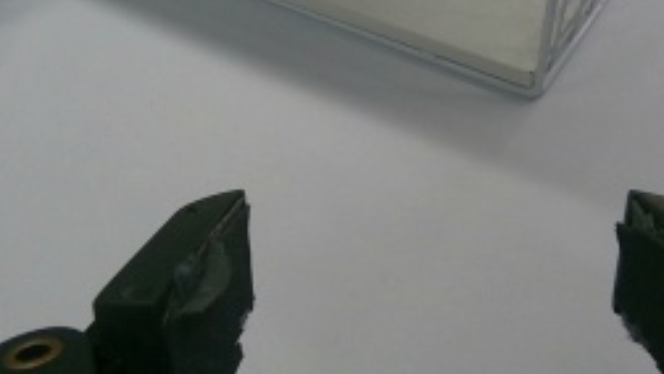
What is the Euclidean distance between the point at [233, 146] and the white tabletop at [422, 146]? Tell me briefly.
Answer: Straight line: 3.5 inches.
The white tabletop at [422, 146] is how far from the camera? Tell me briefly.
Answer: Estimated at 10.1 inches.
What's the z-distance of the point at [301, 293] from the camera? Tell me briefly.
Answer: 8.7 inches, roughly.
